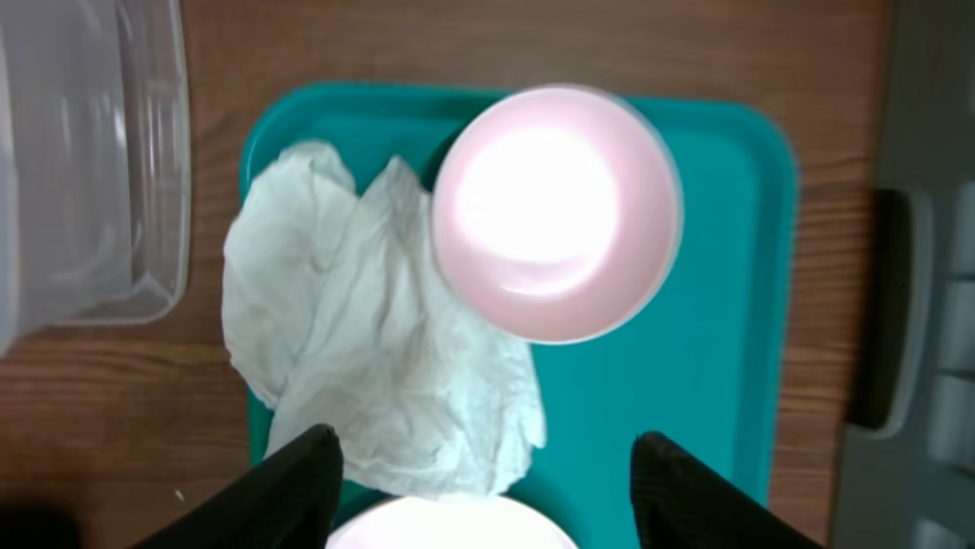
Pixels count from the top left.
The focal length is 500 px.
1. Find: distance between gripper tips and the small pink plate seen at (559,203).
19.6 centimeters
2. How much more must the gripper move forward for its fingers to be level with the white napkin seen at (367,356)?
14.2 centimeters
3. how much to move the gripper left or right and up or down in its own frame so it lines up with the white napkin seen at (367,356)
left 6.3 centimeters; down 7.8 centimeters
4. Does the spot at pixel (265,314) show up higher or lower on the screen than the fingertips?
higher
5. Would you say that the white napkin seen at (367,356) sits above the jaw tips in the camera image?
yes
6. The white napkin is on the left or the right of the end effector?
left
